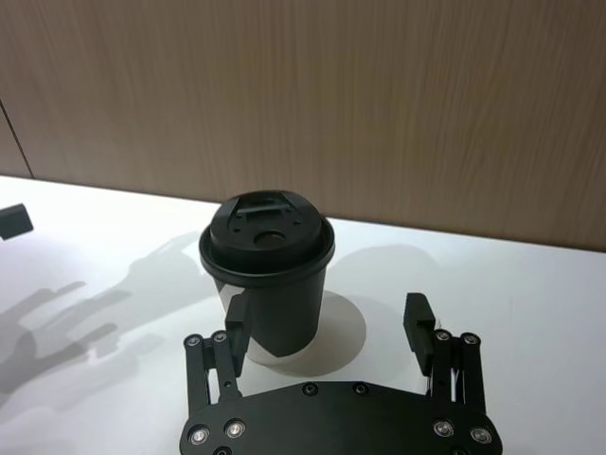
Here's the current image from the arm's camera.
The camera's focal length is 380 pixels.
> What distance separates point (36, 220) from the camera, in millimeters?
I'd estimate 475 mm.
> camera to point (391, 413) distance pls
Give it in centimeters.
10.4 cm, roughly.
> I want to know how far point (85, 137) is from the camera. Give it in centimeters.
51.9 cm or so.
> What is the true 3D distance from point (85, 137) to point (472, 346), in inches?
The distance is about 21.9 in.
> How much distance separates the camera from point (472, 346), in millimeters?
Roughly 140 mm from the viewpoint.
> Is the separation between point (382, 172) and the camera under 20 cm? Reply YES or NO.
NO
